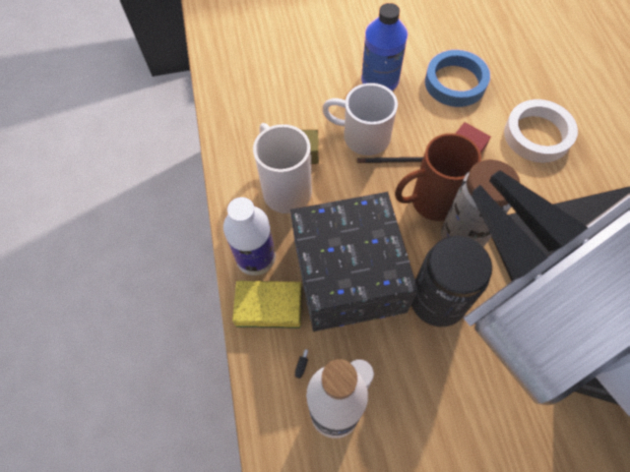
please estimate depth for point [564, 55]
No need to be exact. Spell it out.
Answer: Eighty-seven centimetres
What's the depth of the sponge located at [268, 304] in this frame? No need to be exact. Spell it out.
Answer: Sixty-six centimetres
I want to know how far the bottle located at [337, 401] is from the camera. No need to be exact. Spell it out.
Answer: Forty-four centimetres
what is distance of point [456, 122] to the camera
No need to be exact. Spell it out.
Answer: Eighty-one centimetres
